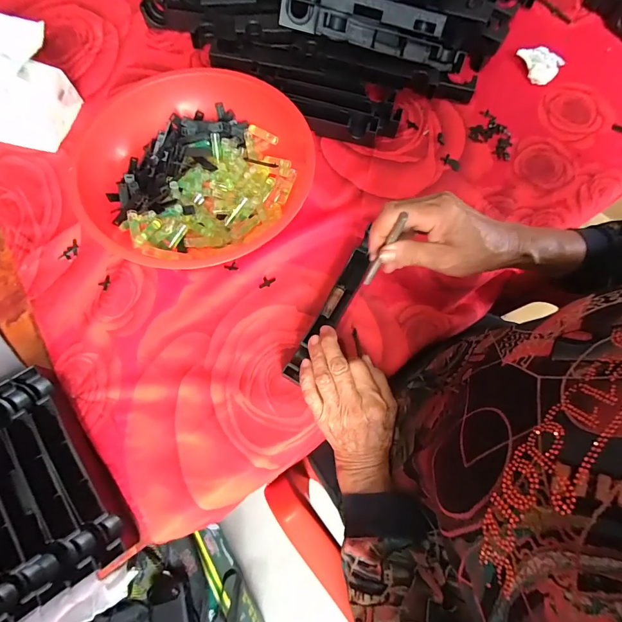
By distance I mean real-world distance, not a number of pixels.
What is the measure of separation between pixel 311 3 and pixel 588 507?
58.2cm

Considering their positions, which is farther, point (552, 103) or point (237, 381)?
point (552, 103)

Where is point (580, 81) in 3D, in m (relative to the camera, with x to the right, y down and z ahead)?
(0.400, -0.340, 0.542)

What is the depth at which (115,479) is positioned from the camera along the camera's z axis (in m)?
0.351

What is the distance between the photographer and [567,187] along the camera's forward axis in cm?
47.9

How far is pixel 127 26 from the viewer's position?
55.3 centimetres

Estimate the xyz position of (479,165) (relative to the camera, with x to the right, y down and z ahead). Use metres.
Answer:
(0.228, -0.197, 0.493)

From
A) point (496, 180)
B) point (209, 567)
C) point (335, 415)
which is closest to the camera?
point (335, 415)

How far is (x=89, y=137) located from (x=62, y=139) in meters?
0.118

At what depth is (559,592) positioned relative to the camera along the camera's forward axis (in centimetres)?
16.0

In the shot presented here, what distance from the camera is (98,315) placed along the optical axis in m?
0.401

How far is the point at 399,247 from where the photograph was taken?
0.310m

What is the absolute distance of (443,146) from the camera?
504 mm

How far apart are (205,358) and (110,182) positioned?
23.3cm

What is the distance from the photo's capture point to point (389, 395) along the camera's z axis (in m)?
0.366

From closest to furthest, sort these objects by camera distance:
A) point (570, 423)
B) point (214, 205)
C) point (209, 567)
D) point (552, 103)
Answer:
point (570, 423), point (214, 205), point (552, 103), point (209, 567)

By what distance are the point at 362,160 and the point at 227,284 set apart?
0.784 ft

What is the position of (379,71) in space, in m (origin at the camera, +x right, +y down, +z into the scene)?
(0.090, -0.315, 0.479)

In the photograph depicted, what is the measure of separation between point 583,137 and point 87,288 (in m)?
0.679

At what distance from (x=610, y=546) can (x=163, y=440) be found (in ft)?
1.133

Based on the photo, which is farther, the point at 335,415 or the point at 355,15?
the point at 355,15

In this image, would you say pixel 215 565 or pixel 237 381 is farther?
pixel 215 565

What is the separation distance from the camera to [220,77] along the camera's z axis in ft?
1.383
